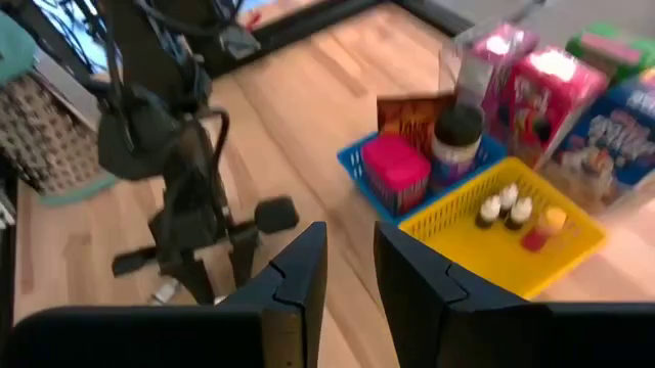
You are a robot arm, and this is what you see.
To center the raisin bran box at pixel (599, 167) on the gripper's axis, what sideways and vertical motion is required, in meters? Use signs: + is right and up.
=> (+0.258, -0.044)
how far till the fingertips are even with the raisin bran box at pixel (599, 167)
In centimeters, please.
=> 21.4
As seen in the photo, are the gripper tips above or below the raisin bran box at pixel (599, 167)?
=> below
